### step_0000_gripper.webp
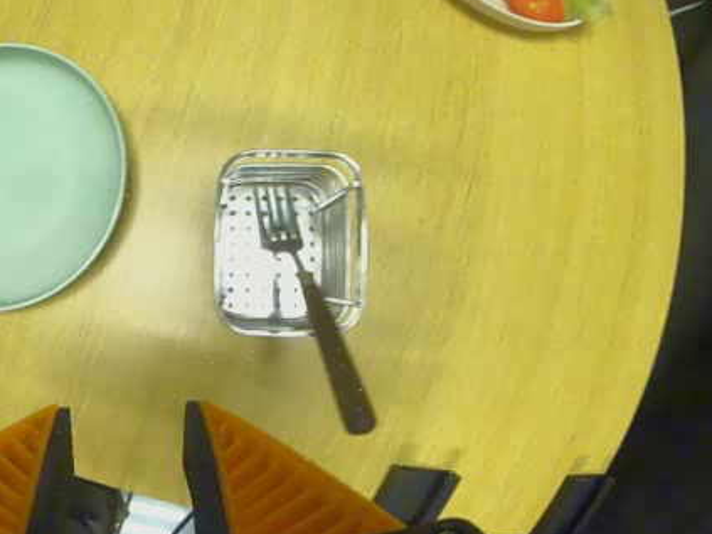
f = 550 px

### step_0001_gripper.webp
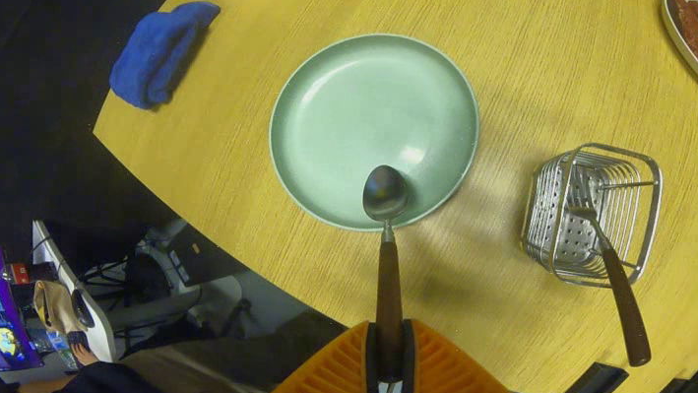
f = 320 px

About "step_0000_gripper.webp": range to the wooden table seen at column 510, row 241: 16.3 inches
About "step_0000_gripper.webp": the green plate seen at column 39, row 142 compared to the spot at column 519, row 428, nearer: the green plate seen at column 39, row 142
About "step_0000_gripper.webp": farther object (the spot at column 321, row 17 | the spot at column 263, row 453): the spot at column 321, row 17
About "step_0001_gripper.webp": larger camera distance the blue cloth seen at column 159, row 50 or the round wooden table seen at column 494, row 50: the blue cloth
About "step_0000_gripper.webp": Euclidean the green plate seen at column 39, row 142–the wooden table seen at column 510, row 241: 14.1 inches
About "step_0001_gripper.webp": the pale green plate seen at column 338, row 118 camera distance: 12.9 inches
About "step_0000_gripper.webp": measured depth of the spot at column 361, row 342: 15.0 inches
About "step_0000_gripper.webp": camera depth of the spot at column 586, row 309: 16.9 inches
